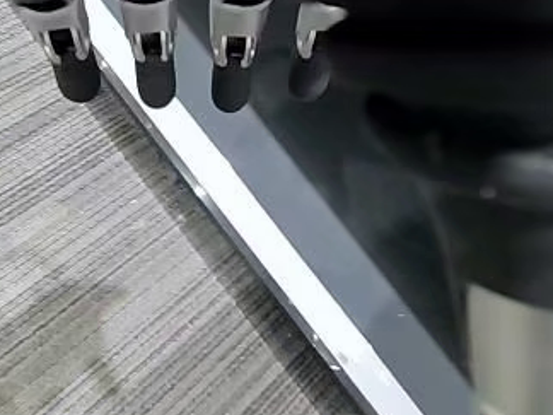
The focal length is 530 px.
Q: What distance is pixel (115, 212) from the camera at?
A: approx. 63.3 cm
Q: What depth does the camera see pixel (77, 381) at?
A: approx. 57.4 cm
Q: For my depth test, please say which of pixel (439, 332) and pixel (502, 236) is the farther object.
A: pixel (439, 332)
